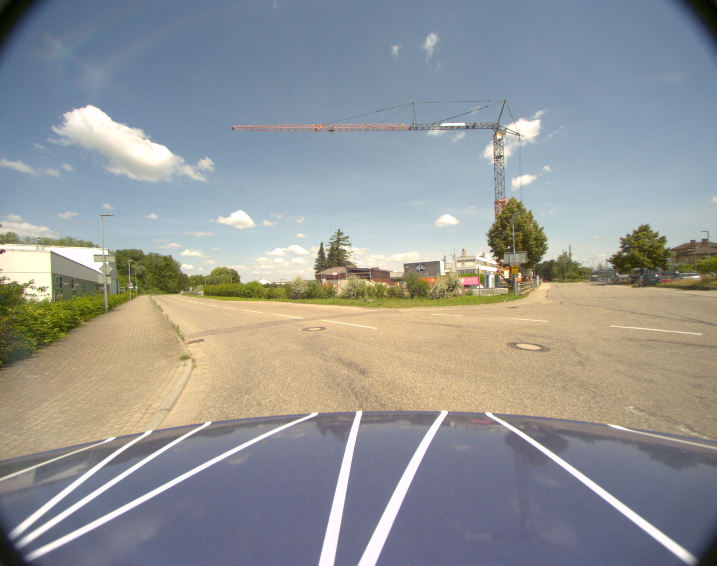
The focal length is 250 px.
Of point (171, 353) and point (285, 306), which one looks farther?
point (285, 306)

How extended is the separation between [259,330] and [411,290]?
1465cm

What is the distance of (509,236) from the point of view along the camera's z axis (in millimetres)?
29940

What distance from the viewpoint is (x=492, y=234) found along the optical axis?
32.2 meters

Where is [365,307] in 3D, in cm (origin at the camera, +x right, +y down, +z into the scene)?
(41, 153, 1754)

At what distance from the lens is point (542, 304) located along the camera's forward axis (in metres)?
15.7

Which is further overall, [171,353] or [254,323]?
[254,323]

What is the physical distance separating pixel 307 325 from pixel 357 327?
2189mm

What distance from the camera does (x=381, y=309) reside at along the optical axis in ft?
54.1

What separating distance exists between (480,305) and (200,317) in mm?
16706

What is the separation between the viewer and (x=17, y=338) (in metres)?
5.24

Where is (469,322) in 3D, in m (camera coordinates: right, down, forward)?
(4.20, 1.41, 9.71)

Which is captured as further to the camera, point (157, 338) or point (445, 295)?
point (445, 295)

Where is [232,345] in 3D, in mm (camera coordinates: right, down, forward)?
(-3641, 1699, 7172)

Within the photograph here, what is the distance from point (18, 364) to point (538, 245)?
38.0 meters

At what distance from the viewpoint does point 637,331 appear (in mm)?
7146

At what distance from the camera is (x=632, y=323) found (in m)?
8.40

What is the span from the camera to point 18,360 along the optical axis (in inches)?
207

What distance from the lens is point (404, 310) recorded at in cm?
1500

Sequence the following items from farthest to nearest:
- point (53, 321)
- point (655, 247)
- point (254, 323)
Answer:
point (655, 247) → point (254, 323) → point (53, 321)

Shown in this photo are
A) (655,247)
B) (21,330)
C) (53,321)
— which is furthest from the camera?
(655,247)

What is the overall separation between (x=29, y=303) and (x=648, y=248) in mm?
63671

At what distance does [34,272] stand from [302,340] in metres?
22.1
